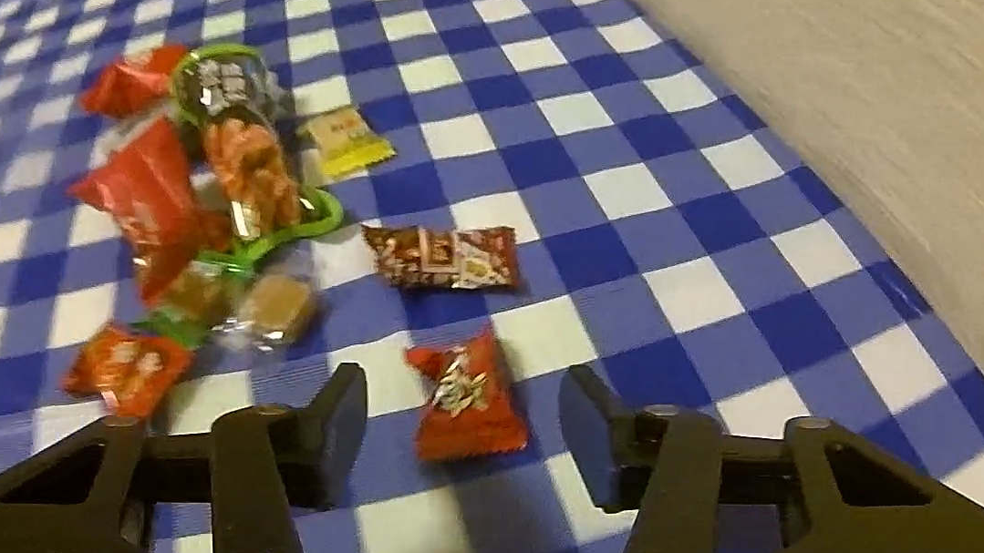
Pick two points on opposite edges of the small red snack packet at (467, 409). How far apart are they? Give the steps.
True span ≈ 3.2 cm
Endpoints: (458, 346), (474, 456)
Apparent span = sqrt((474 - 458)^2 + (456 - 346)^2) = 111 px
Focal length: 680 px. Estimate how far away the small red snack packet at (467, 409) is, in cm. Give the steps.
Depth = focal length * true span / apparent span = 680 * 3.2 / 111 = 19.6 cm
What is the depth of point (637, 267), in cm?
23.6
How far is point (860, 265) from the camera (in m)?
0.224
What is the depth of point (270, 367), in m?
0.215
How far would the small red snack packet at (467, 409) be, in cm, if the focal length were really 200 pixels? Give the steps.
Depth = focal length * true span / apparent span = 200 * 3.2 / 111 = 5.8 cm
